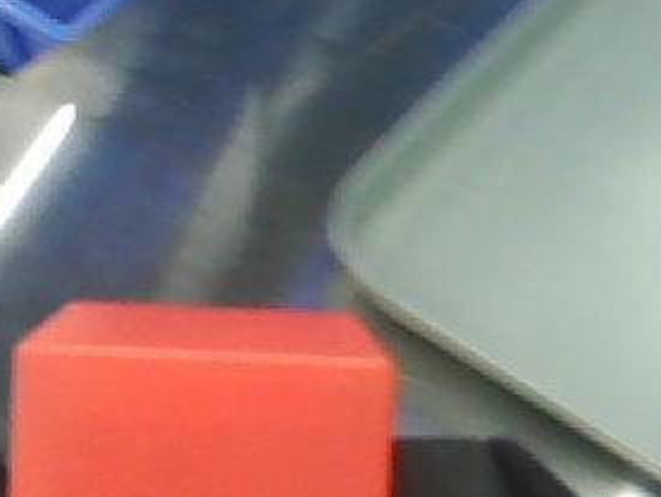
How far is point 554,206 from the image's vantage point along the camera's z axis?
420mm

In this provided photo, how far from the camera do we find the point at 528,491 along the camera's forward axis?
0.105 metres

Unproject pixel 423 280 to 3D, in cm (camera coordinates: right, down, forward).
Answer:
(3.0, 1.1, 40.2)

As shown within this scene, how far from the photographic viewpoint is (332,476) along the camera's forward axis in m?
0.103

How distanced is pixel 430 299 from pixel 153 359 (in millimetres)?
302

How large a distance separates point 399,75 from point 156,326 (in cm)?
36.8

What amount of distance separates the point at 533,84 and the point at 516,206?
5.8 centimetres

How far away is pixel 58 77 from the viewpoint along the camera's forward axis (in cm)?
46.5

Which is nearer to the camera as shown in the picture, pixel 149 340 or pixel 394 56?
pixel 149 340

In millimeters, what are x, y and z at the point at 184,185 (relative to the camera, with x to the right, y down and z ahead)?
(-53, -23, 425)

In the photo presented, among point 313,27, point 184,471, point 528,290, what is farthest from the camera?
point 313,27

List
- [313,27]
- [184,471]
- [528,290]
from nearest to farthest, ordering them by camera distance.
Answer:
1. [184,471]
2. [528,290]
3. [313,27]

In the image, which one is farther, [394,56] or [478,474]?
[394,56]

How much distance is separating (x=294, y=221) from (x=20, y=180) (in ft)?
0.337

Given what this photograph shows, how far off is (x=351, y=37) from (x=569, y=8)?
0.083 metres

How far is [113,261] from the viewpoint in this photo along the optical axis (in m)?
0.390

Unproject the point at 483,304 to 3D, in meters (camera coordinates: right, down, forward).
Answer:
(0.049, 0.018, 0.394)

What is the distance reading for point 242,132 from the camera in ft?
1.456

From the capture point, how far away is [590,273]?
0.403 m

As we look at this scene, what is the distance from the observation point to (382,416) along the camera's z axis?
103mm

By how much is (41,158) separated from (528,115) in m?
0.181

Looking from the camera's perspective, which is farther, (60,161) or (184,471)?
(60,161)

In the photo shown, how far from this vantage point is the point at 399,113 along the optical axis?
0.453 metres
